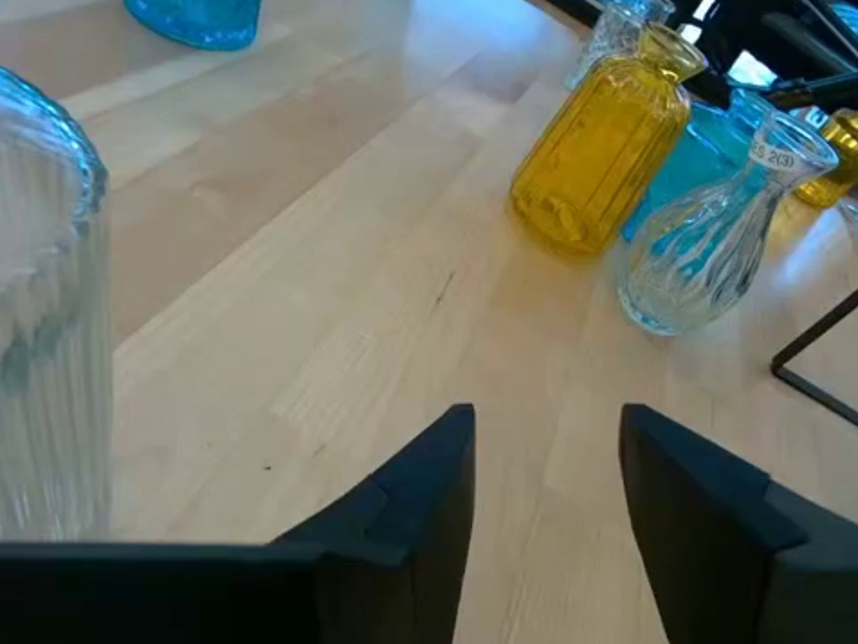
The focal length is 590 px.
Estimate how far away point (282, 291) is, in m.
0.214
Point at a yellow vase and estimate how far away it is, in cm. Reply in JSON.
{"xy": [604, 145], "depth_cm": 27.8}
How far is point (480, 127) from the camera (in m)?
0.365
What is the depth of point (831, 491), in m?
0.282
